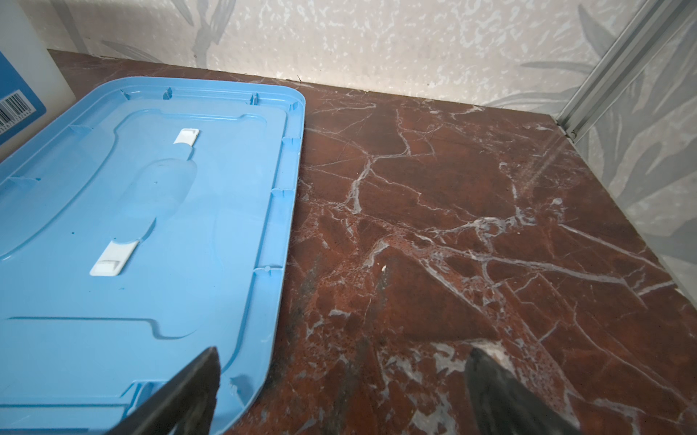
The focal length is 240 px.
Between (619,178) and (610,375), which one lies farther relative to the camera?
(619,178)

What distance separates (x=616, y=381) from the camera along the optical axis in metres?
0.158

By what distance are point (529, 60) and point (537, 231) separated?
10.84 inches

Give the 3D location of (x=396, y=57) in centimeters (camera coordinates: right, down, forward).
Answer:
(8.7, -23.0, 37.2)

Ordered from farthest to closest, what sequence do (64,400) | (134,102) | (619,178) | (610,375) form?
(619,178)
(134,102)
(610,375)
(64,400)

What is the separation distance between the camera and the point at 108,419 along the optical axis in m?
0.124

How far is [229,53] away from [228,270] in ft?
1.214

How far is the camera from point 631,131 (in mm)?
323

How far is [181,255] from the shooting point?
0.595 feet

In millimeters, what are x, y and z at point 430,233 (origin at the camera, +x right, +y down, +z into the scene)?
(81, 12, 217)

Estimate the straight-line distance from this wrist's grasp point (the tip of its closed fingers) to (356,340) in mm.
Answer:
72

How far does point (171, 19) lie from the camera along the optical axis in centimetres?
37.0

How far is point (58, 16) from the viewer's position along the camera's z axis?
1.255 ft

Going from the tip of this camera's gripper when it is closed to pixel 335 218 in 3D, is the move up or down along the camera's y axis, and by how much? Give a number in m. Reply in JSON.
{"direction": "up", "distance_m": 0.051}

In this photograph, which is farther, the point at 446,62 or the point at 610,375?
the point at 446,62

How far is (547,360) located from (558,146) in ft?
0.897

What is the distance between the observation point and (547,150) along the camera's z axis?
1.007ft

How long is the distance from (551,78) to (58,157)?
61.5 centimetres

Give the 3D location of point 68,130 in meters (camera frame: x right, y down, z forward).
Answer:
(-0.276, -0.085, 0.250)

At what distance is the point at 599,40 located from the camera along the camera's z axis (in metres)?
0.330

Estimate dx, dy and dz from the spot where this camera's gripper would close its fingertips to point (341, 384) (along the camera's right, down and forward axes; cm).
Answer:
(0.2, 4.2, 5.2)

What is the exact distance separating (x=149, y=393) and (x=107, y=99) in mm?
320

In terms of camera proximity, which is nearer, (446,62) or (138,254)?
(138,254)

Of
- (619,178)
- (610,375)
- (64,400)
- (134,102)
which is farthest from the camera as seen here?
(619,178)

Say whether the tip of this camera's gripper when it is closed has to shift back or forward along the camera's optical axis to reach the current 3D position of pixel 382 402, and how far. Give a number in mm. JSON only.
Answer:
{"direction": "forward", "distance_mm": 48}

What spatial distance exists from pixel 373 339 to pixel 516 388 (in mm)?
100

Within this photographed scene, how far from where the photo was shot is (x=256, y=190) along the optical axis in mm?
224
